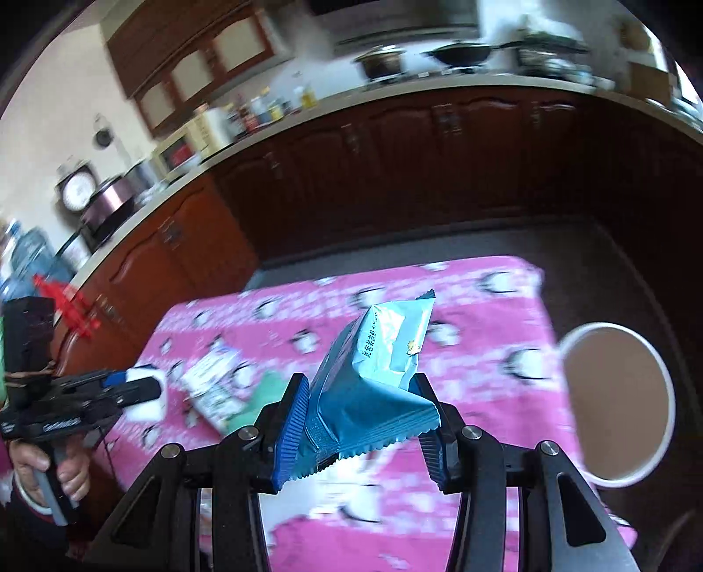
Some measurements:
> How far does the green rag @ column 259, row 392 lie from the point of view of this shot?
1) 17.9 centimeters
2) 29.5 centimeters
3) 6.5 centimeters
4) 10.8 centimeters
2
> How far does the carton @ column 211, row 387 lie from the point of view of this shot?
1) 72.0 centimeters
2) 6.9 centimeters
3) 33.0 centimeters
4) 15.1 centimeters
3
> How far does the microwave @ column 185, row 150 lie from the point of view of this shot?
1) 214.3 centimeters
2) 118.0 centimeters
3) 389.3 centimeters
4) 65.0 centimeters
2
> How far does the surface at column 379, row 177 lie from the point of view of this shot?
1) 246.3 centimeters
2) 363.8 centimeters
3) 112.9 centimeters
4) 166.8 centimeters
3
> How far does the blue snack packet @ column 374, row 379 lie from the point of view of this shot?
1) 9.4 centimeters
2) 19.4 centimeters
1
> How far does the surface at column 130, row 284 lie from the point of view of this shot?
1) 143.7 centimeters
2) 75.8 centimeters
2
